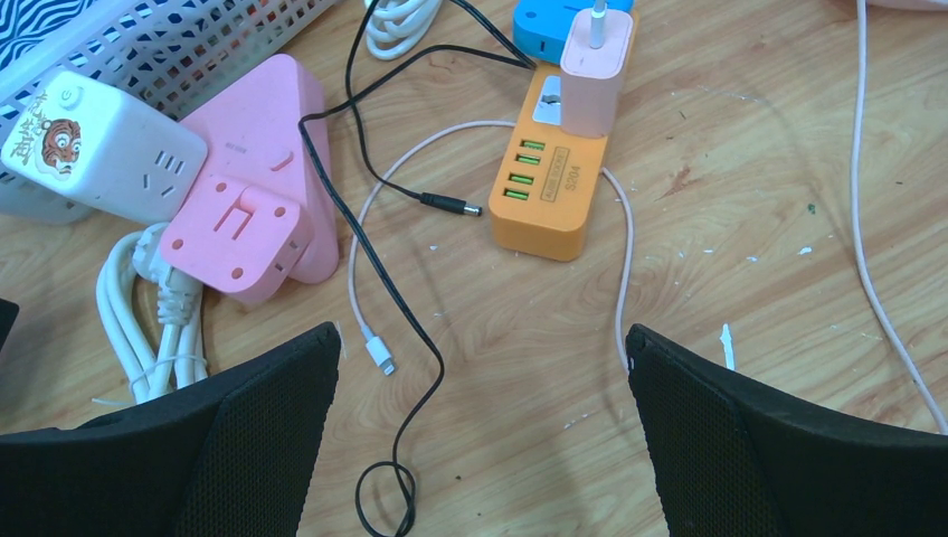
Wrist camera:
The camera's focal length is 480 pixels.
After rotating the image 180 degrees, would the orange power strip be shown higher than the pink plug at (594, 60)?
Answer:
Yes.
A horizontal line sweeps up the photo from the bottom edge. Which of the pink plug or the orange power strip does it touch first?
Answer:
The orange power strip.
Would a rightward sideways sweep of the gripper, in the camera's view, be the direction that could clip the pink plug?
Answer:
Yes.
